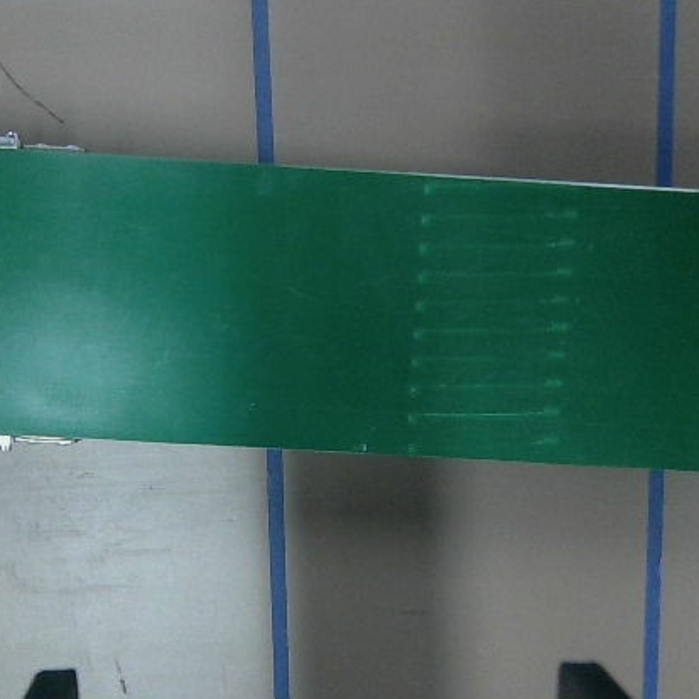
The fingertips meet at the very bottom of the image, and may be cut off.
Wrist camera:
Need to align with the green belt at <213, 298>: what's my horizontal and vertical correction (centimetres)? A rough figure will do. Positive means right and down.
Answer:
[-3, -9]
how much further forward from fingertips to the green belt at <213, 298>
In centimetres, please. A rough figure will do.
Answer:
26
